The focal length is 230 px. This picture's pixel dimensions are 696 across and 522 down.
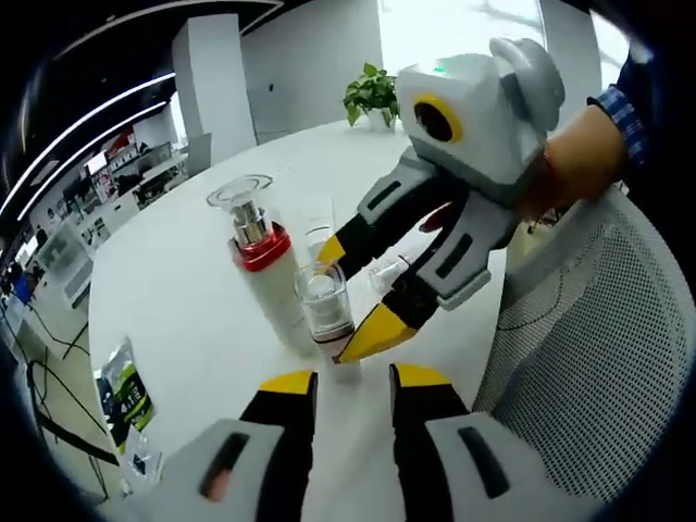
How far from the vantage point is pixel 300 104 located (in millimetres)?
2649

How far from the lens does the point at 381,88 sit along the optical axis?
83.8cm

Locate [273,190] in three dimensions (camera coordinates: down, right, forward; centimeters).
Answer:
(-17.8, -19.7, 53.5)

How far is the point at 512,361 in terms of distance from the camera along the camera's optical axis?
17.3 centimetres

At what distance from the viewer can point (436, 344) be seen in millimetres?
210

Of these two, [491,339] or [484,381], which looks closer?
[484,381]

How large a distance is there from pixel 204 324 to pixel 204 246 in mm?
198

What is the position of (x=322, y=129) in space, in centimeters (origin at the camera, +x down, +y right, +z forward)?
(-80.6, -18.1, 123.5)

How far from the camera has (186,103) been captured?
6.050ft

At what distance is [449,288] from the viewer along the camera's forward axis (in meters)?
0.105

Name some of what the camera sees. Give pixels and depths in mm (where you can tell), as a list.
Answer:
- taller white bottle (262, 255): 134 mm
- potted plant (374, 95): 866 mm
- round white table (178, 295): 285 mm
- white mesh chair (609, 347)
- small bottle (323, 297): 120 mm

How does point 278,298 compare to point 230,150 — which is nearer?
point 278,298

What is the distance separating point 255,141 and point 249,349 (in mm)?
3289

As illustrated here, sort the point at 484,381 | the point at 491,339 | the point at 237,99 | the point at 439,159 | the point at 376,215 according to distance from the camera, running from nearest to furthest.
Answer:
the point at 439,159 → the point at 376,215 → the point at 484,381 → the point at 491,339 → the point at 237,99

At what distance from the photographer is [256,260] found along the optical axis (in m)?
0.132

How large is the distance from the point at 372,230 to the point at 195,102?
3.110 meters

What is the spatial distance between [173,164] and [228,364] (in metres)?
2.600

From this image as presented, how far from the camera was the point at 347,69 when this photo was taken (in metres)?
2.046
